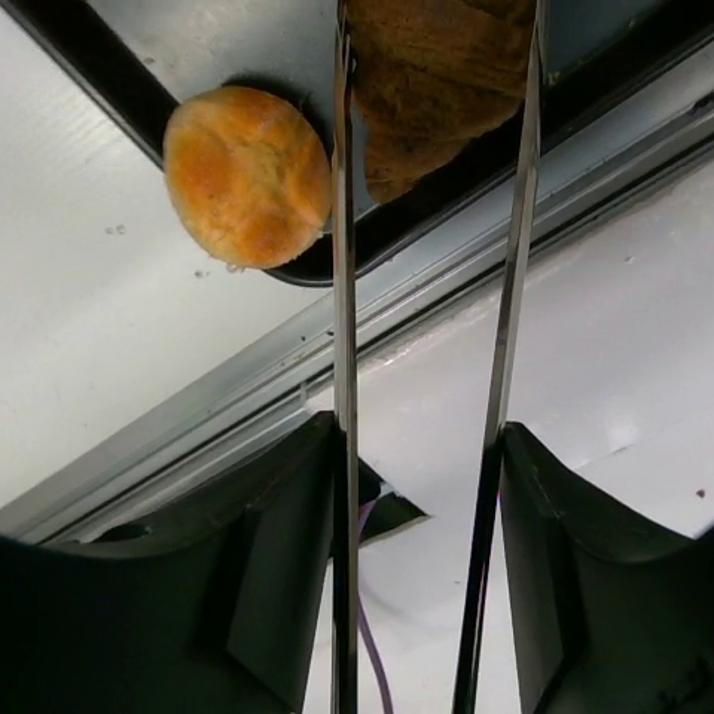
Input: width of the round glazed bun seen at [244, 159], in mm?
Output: 60 millimetres.
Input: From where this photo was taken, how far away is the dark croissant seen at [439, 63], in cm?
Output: 18.8 centimetres.
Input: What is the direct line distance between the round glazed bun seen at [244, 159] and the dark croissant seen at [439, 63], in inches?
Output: 3.0 inches.
